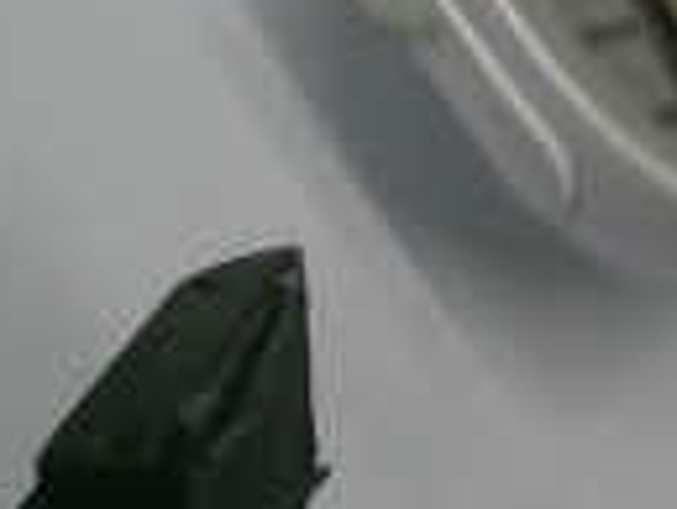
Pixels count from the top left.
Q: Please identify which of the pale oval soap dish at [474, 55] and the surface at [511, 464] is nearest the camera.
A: The pale oval soap dish at [474, 55] is closer to the camera.
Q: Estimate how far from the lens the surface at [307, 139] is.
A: Looks like 21.3cm.
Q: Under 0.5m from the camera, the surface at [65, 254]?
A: Yes.
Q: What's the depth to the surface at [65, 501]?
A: Close to 7.2cm.
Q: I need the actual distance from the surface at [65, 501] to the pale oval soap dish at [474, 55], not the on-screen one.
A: It comes to 9.8cm.
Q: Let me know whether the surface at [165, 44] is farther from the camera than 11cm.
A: Yes.
